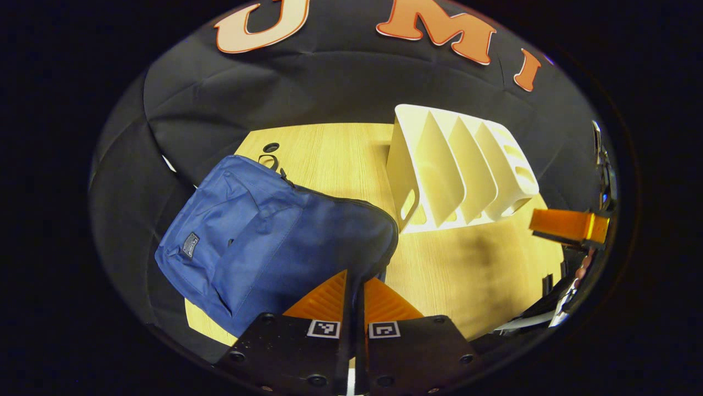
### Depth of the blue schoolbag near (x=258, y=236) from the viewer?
24.9 cm

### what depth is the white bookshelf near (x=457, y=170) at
26.4 cm

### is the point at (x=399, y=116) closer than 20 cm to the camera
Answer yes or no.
no

